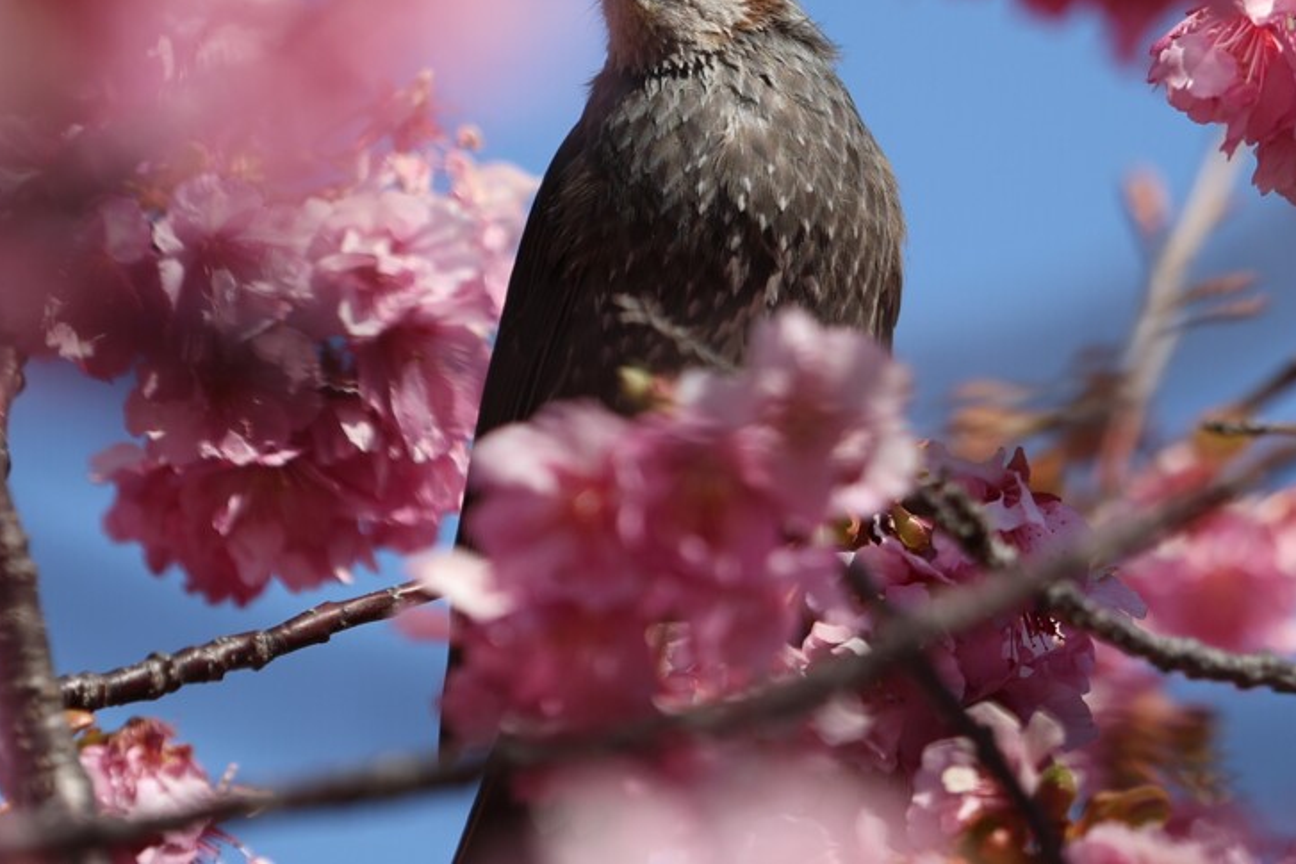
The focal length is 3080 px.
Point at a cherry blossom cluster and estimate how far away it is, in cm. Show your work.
Location: (295, 355)
Opposite edges: (145, 549), (469, 136)
Size in the image = √((469 - 145)² + (549 - 136)²) = 525 px
Actual size ≈ 11.6 cm
Depth = focal length · actual size / size in the image = 3080 · 11.6 / 525 = 68.1 cm
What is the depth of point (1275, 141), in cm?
63.7
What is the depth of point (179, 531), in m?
0.70
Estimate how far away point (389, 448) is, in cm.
69.4
